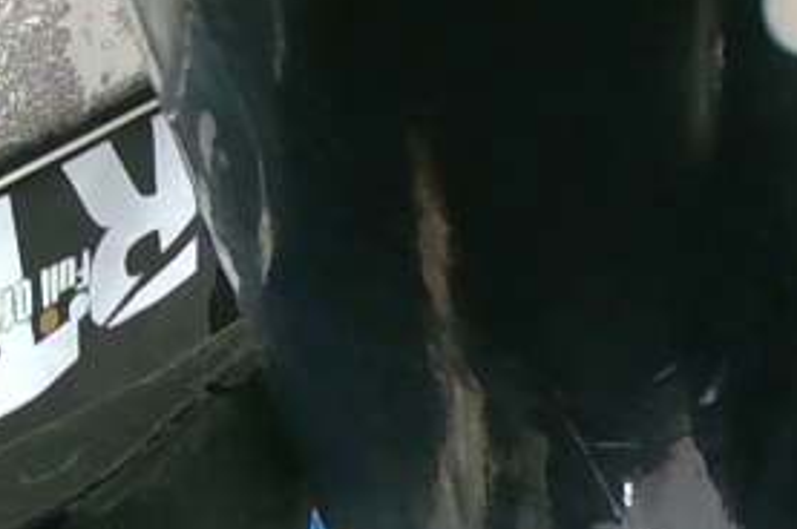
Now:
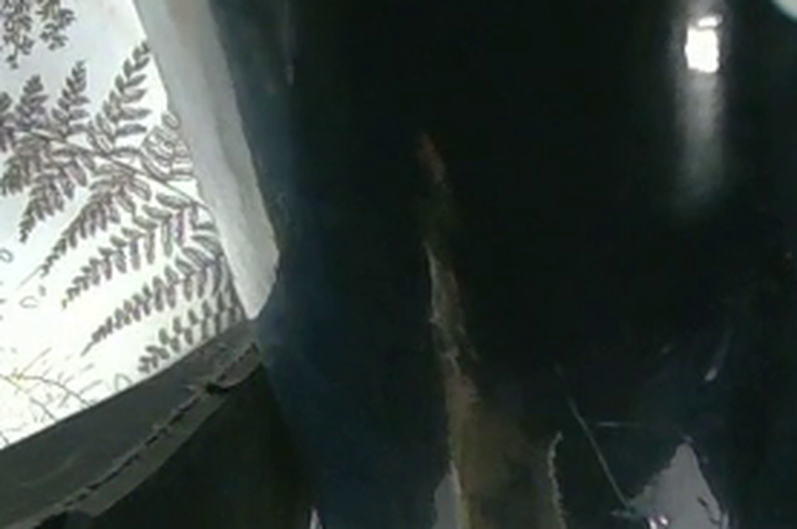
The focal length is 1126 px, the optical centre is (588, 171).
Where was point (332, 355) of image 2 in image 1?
on the gripper
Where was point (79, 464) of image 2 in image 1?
on the gripper
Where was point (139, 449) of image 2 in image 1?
on the gripper
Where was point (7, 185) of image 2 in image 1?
out of view
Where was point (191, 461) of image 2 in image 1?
on the gripper
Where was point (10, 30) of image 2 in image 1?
out of view
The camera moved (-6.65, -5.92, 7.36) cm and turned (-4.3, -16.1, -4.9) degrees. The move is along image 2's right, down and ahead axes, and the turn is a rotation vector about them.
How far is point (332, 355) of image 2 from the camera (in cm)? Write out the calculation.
Match in image 1: it moves with the camera, so can't triangulate
Depth ≈ 9.5 cm
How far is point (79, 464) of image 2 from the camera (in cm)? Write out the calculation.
Match in image 1: it moves with the camera, so can't triangulate
Depth ≈ 8.6 cm
